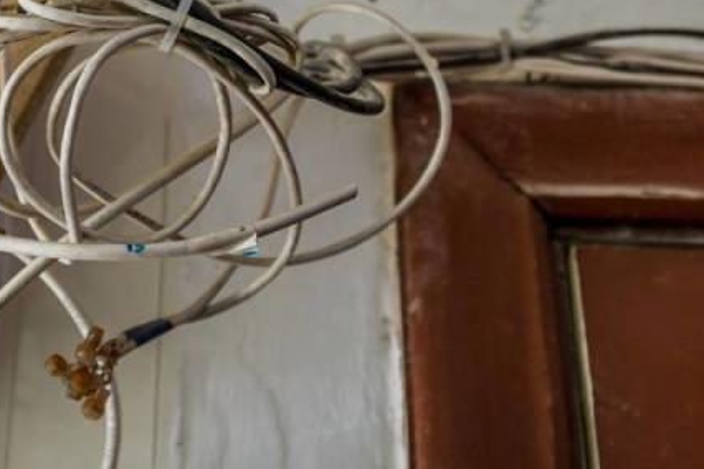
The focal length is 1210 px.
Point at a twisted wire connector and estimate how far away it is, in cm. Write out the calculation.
Pixel: (99, 364)
Edge pixels: (66, 392), (164, 319)
Apparent span = sqrt((164 - 66)^2 + (392 - 319)^2) = 122 px
Physical span ≈ 4.6 cm
Distance from the camera = focal length * physical span / apparent span = 1210 * 4.6 / 122 = 45.6 cm
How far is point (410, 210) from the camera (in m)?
0.569
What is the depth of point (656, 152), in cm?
58.7
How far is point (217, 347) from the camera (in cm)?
55.8
